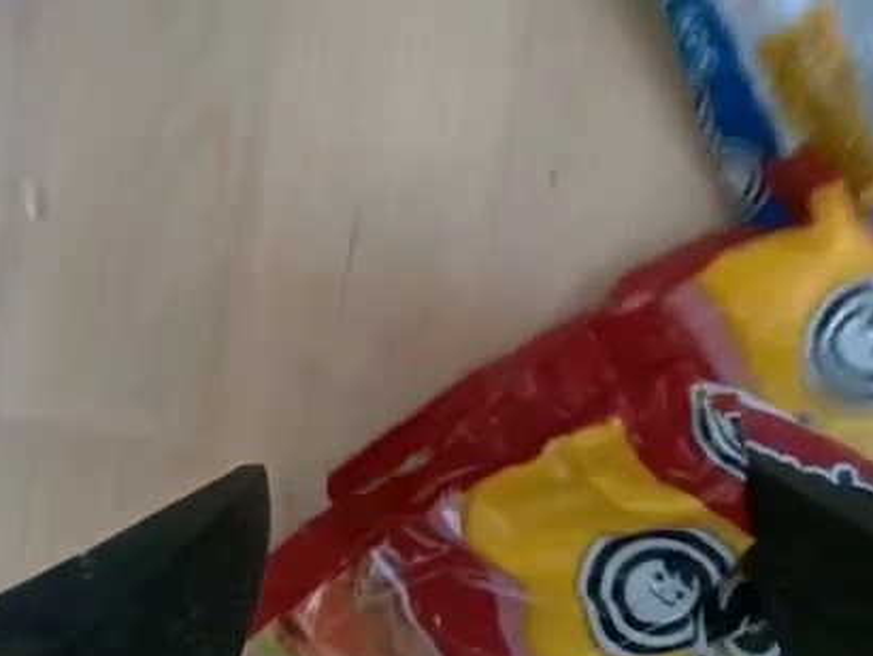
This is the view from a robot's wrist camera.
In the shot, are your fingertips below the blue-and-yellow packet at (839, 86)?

Yes.

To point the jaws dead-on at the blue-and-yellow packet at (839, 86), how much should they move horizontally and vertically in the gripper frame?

Shift 61 mm to the right and 63 mm up.

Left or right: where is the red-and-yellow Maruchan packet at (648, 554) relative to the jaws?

Easy: right.

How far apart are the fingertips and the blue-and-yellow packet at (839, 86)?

About 95 mm from the blue-and-yellow packet at (839, 86).

